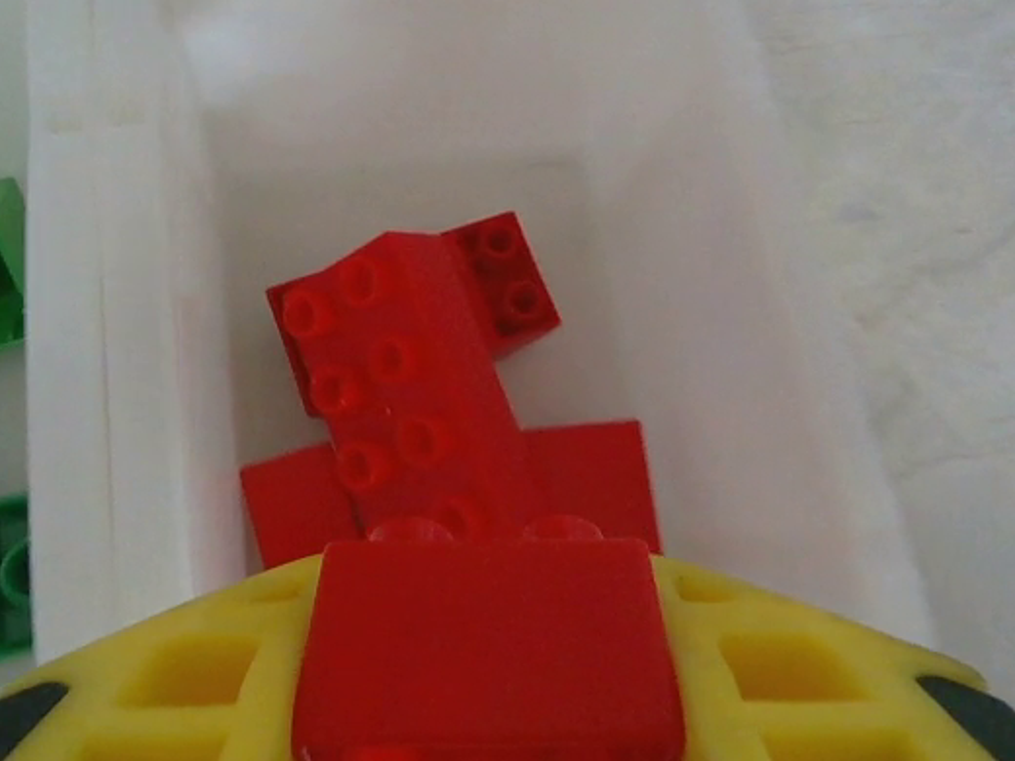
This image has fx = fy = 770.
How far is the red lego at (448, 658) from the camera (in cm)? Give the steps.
Real size ≈ 3.0 cm
Opposite edges: (303, 658), (670, 658)
Size in the image = 670 - 303 = 367 px
Depth = focal length × real size / size in the image = 770 × 3.0 / 367 = 6.3 cm
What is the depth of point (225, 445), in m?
0.147
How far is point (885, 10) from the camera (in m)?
0.256
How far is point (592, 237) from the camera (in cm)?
21.4
